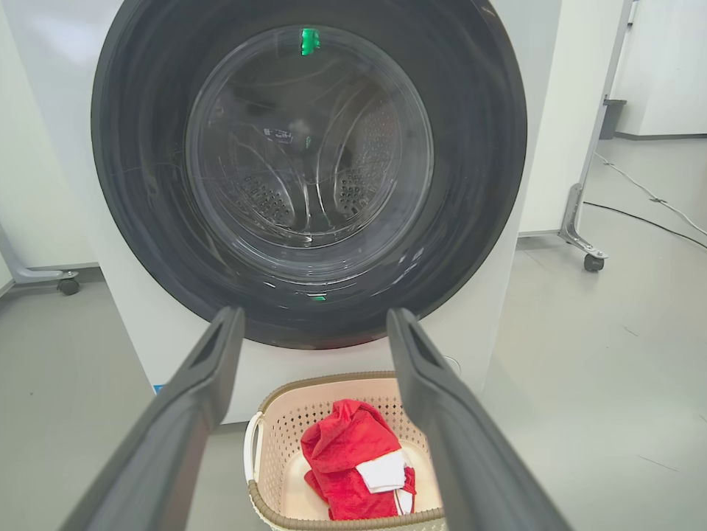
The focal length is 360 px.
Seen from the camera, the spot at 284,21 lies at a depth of 0.359 meters.
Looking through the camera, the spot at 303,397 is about 0.531 meters away.
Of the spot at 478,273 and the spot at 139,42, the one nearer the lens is the spot at 139,42.
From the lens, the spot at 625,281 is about 1.068 meters away.
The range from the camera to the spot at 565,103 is 1.019 meters.
